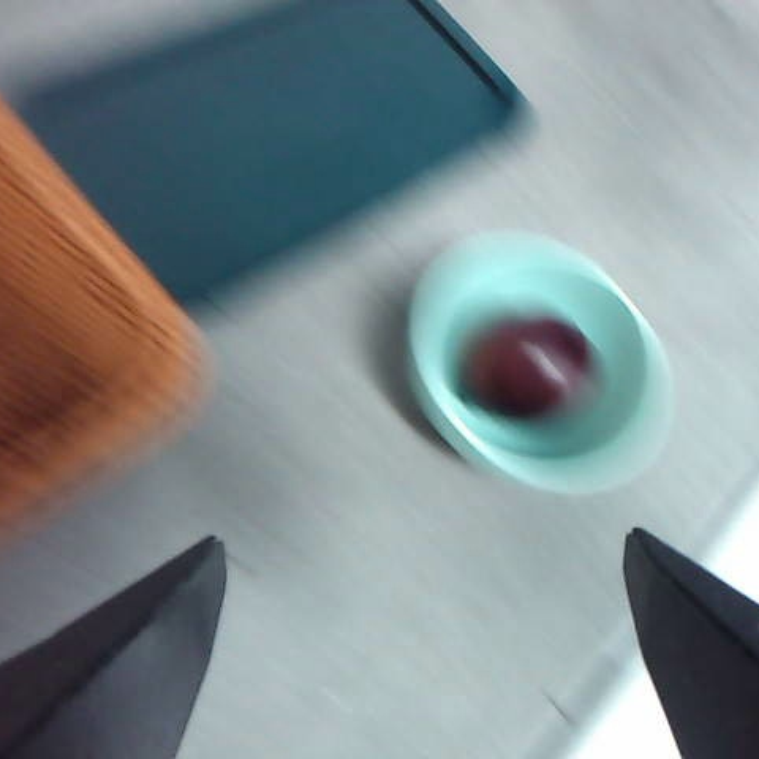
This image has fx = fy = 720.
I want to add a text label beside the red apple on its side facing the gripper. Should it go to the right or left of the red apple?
Left
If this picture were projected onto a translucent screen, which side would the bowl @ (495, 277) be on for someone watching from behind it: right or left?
Left
